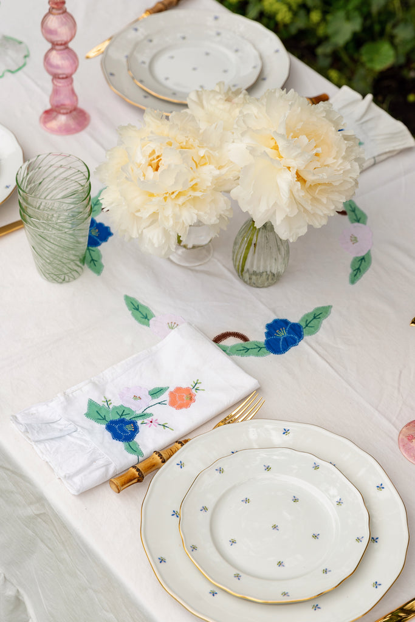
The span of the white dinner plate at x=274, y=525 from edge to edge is 183 mm.
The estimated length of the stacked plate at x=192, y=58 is 268 mm.
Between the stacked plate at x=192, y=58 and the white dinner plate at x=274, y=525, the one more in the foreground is the white dinner plate.
